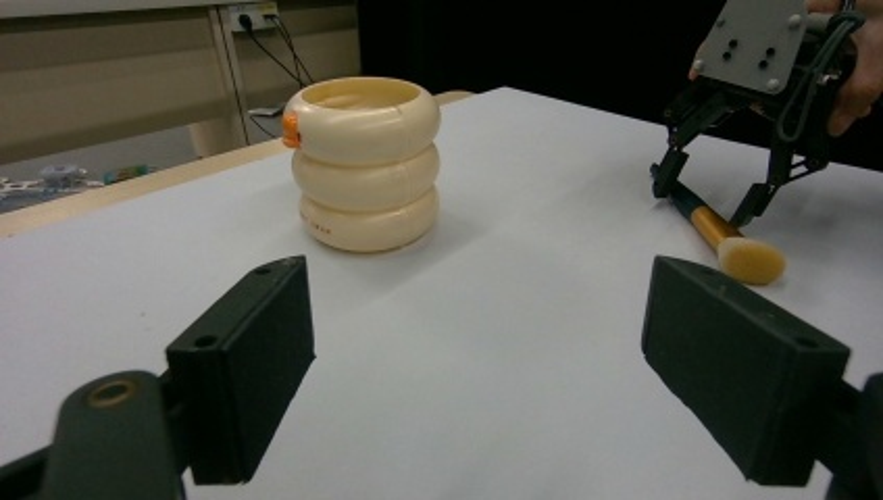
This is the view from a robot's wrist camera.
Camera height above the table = 17.9 cm
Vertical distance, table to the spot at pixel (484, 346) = 0.0 cm
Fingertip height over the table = 11.1 cm
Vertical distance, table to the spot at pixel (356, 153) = 7.7 cm
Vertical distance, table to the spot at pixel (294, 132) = 8.6 cm
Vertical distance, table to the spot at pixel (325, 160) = 7.0 cm
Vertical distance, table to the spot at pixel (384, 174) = 6.2 cm
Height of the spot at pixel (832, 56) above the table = 12.9 cm
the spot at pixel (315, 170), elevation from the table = 6.2 cm
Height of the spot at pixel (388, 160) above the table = 7.1 cm
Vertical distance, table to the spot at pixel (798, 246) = 0.0 cm
